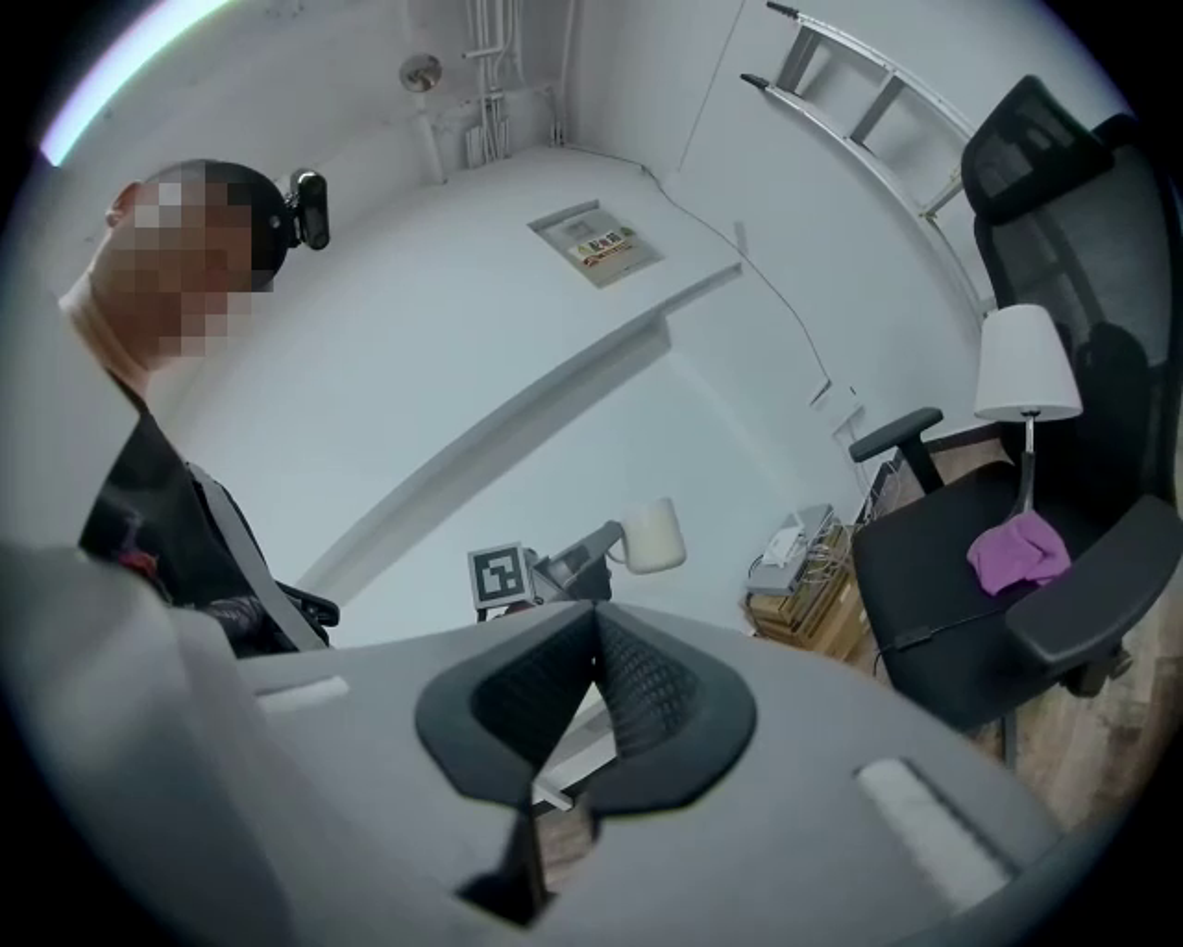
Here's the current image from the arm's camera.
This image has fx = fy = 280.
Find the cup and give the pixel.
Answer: x=651, y=531
